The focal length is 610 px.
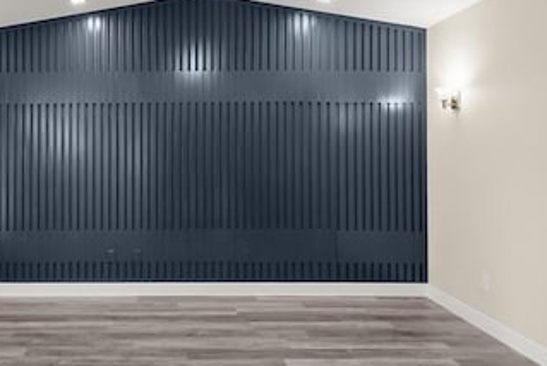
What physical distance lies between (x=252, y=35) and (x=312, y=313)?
9.18 ft

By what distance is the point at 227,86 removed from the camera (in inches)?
244

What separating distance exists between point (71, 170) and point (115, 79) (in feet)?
3.41

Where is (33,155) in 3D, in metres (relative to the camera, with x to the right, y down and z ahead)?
(-2.45, -0.28, 5.93)

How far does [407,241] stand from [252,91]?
2183 mm

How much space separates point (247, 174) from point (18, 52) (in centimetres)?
269

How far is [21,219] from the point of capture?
5.96 meters

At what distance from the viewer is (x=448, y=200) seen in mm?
6069

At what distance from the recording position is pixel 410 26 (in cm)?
642

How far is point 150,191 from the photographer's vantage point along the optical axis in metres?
6.15

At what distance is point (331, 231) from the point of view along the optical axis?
6419 millimetres

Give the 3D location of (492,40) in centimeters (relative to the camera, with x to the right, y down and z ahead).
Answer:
(175, -116, 518)

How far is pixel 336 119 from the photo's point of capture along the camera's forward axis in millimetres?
6365

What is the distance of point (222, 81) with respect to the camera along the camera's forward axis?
6.19 meters

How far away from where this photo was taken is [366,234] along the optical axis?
6450 mm

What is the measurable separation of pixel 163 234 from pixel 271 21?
8.06ft

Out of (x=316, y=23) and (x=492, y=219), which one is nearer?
(x=492, y=219)

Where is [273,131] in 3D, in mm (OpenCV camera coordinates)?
(-15, -534, 6295)

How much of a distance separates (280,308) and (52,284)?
231 cm

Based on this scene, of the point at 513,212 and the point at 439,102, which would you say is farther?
the point at 439,102
